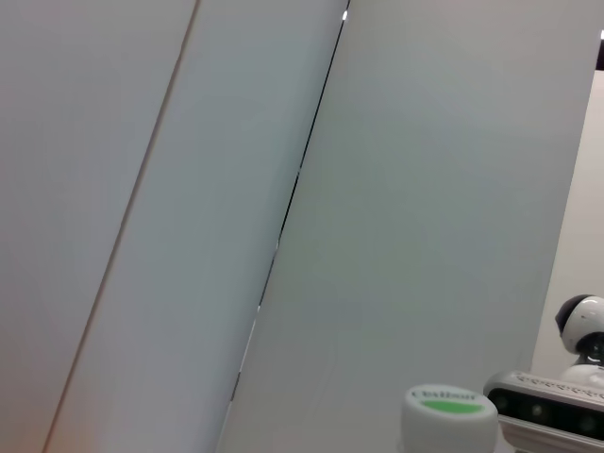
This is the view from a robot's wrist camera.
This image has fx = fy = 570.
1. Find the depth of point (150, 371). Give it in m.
0.641 meters
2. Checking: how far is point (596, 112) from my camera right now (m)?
2.776 meters
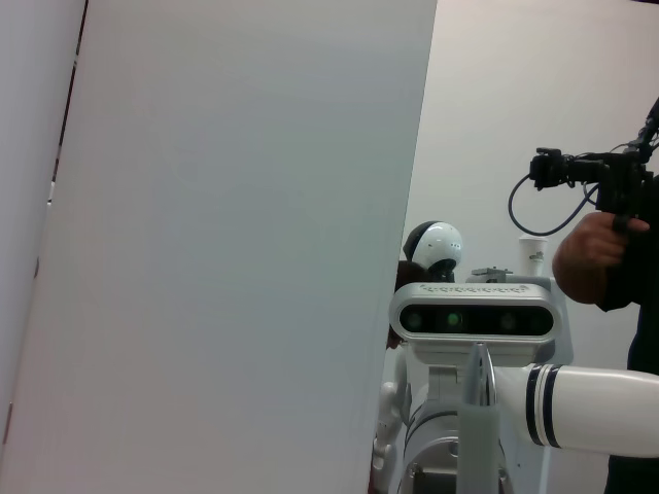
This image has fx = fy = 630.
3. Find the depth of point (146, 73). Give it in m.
0.704 meters
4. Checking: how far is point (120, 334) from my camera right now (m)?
0.701 meters
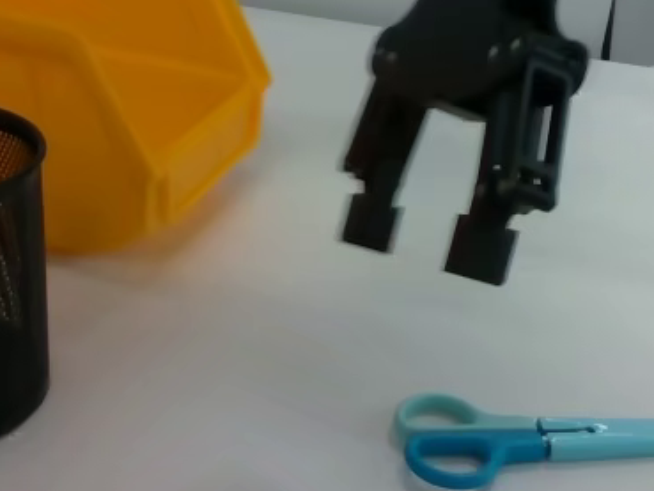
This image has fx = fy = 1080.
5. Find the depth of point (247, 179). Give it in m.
0.610 meters
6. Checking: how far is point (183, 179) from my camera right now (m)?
0.498 meters
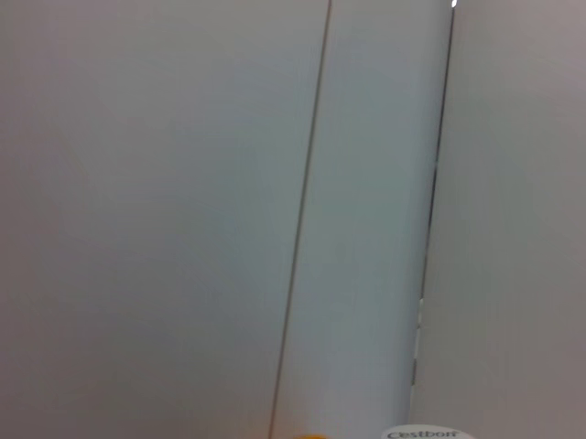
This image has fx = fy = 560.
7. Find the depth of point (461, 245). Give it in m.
0.923 meters
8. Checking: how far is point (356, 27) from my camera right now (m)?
0.695 meters
